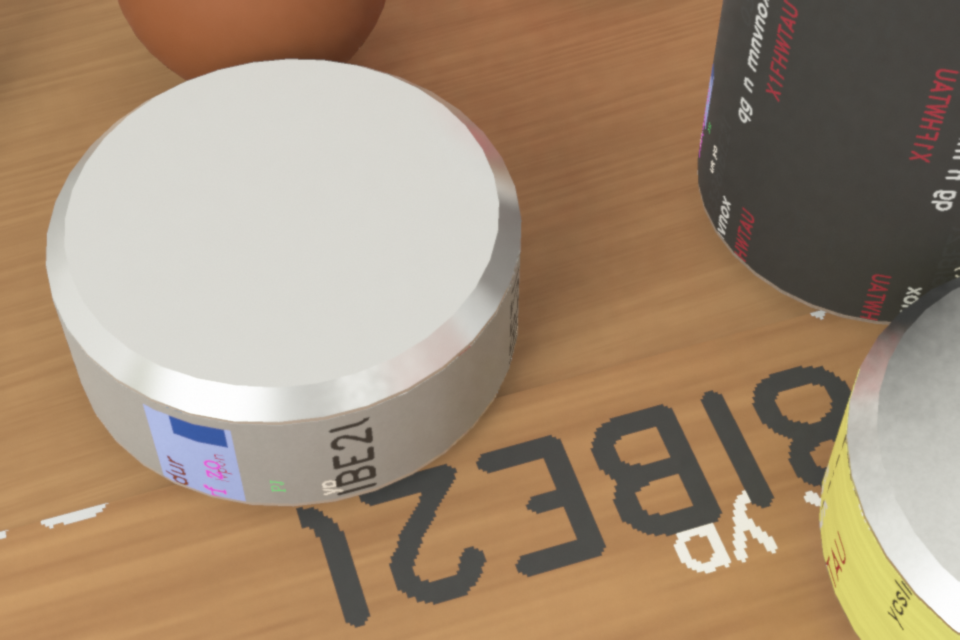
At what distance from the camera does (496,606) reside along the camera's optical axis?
278mm

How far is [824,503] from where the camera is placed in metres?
0.28

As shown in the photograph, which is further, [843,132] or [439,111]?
[439,111]

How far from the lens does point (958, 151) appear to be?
10.66 inches

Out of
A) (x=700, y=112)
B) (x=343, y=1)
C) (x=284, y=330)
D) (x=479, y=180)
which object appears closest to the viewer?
(x=284, y=330)

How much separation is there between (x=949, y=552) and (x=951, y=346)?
4.0 cm

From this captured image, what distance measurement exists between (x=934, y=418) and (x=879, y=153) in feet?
0.15

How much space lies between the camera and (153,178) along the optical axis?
0.953ft

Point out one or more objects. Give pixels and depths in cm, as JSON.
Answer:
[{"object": "can", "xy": [289, 280], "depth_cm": 27.6}]

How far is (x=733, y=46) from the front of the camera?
0.954 ft

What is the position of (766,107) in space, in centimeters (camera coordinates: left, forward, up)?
(-5.1, 28.6, 3.8)

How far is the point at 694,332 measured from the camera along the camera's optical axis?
31.5 centimetres

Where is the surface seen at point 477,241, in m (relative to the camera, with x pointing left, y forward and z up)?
(0.000, 0.282, 0.014)

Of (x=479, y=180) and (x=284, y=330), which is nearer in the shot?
(x=284, y=330)

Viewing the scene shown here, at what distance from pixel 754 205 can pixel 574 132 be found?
5.6 cm

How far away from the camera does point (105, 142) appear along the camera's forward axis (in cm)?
29.6

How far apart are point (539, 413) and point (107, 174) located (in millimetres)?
91

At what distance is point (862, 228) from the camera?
0.952 feet
